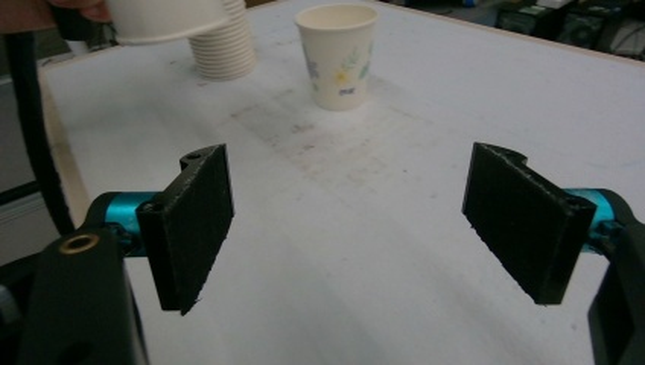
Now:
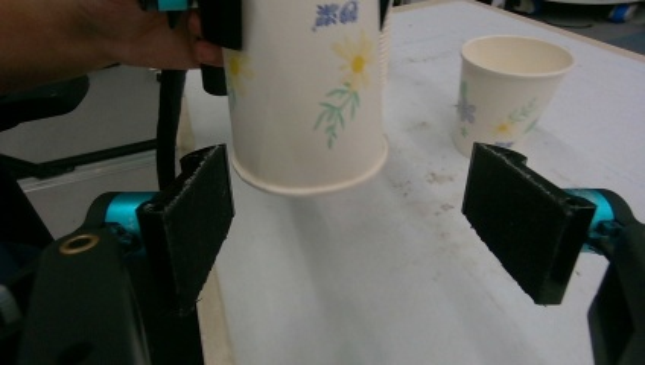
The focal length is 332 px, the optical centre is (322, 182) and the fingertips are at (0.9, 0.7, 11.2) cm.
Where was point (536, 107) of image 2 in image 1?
[359, 54]
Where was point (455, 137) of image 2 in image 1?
[313, 95]
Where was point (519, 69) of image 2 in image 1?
[339, 24]
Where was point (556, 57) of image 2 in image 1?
[363, 13]
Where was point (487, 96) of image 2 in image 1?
[322, 52]
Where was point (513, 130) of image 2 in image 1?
[349, 77]
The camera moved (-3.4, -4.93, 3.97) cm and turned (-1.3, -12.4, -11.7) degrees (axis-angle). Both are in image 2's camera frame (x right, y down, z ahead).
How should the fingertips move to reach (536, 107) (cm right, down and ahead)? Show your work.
Match in image 1: (359, 54)
Lens distortion: small
Without the rotation = (359, 54) rotated by (1.3, 12.4, 11.7) degrees = (463, 56)
Disparity in x = 463 - 536 = -73 px
Pixels from centre = 463 - 322 = 141 px
Depth = (focal length * move right - pixels from centre * move ahead) / disparity = (332 * (-3.4) - 141 * 3.97) / (-73) = (-1128.8 - 559.77) / (-73) = -1688.57 / (-73) = 23.1 cm
Right of the camera ~ 15.0 cm
Down from the camera ~ -5.3 cm
From the fingertips = (right, down, depth) - fingertips = (15.0, -5.3, 23.1) - (0.9, 0.7, 11.2) = (14.1, -6.0, 11.9) cm
Would the fingertips close on that exact spot? no
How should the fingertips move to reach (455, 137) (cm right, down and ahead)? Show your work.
Match in image 1: (313, 95)
Lens distortion: small
Without the rotation = (313, 95) rotated by (1.3, 12.4, 11.7) degrees = (405, 92)
Disparity in x = 405 - 455 = -50 px
Pixels from centre = 405 - 322 = 83 px
Depth = (focal length * move right - pixels from centre * move ahead) / disparity = (332 * (-3.4) - 83 * 3.97) / (-50) = (-1128.8 - 329.51) / (-50) = -1458.31 / (-50) = 29.2 cm
Right of the camera = (x - centre x) * depth / focal length = (455 - 322) * 29.2 / 332 = 11.7 cm
Down from the camera = (y - centre y) * depth / focal length = (137 - 182) * 29.2 / 332 = -4.0 cm
From the fingertips = (right, down, depth) - fingertips = (11.7, -4.0, 29.2) - (0.9, 0.7, 11.2) = (10.8, -4.7, 18.0) cm
Would the fingertips close on that exact spot? no
